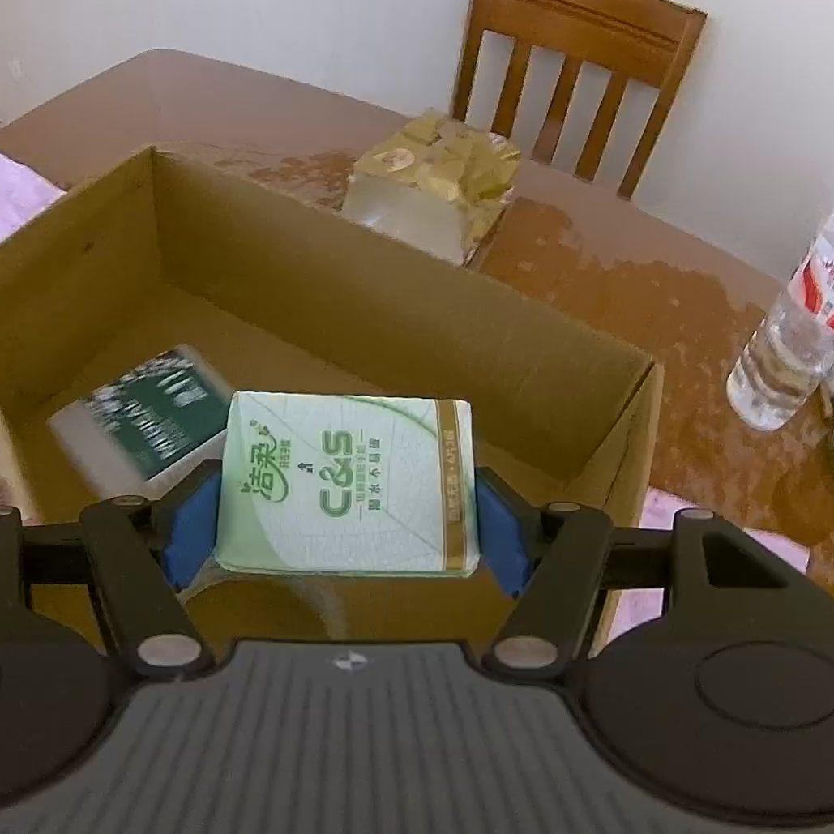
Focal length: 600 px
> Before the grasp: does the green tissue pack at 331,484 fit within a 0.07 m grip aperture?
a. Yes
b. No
a. Yes
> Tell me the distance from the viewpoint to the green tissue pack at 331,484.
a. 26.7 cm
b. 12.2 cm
b. 12.2 cm
